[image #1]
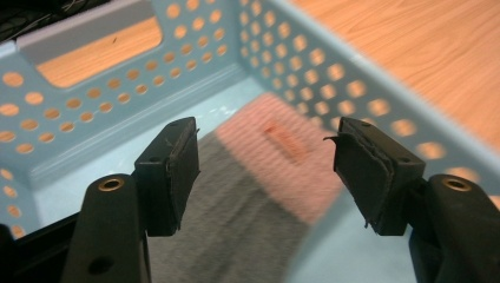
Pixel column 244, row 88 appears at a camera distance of 226 mm.
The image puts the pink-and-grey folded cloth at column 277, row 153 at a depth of 187 mm.
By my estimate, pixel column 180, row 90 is 220 mm from the camera.
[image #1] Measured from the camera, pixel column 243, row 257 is 157 mm away.
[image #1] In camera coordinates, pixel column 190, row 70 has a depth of 214 mm.
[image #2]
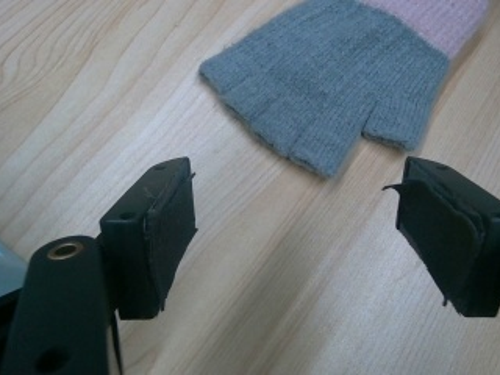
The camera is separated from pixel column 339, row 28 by 189 mm.
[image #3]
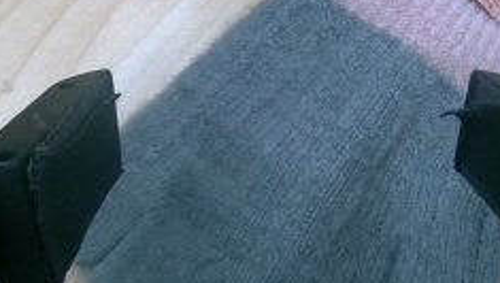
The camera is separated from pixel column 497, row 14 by 128 mm.
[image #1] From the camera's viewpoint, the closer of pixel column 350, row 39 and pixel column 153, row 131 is pixel column 153, row 131.
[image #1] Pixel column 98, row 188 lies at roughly 69 mm from the camera.
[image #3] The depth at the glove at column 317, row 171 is 130 mm.
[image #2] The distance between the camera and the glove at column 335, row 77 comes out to 179 mm.
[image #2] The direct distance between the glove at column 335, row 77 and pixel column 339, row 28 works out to 34 mm.
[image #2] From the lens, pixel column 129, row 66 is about 189 mm away.
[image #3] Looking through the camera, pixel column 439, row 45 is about 124 mm away.
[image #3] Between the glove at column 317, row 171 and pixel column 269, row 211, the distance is 18 mm.
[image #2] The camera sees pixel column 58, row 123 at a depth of 176 mm.
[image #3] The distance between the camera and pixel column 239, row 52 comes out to 140 mm.
